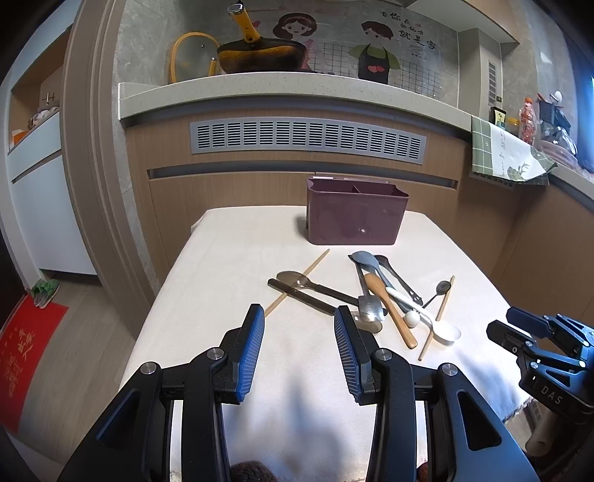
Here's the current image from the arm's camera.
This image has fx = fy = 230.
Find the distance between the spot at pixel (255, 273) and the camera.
The depth is 34.2 cm.
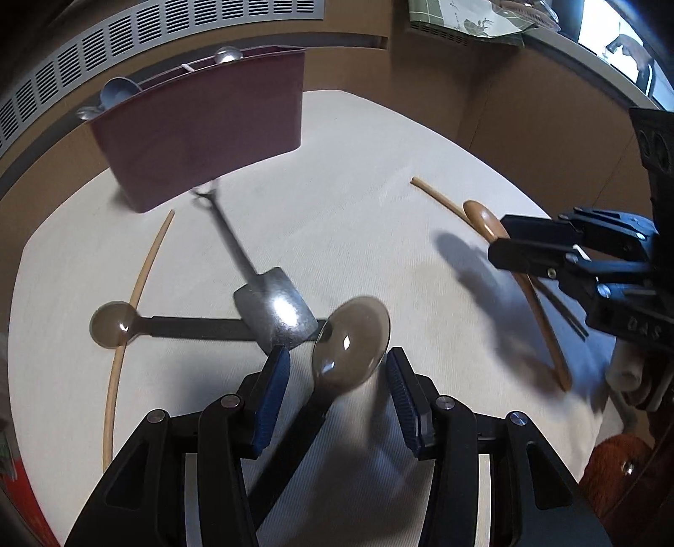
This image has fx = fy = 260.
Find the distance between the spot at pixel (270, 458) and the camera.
The depth is 9.6 cm.
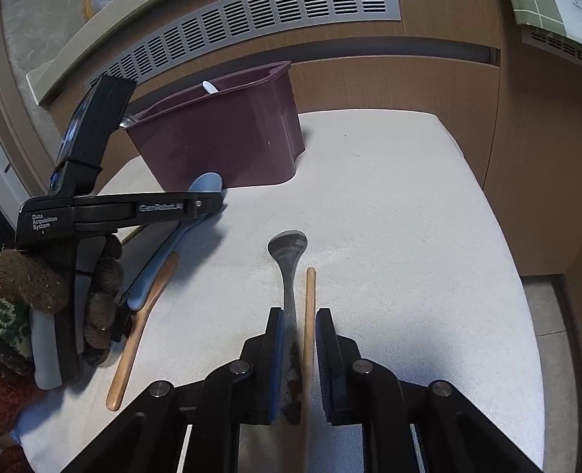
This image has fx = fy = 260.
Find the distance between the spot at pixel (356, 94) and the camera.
The depth is 33.0 cm.
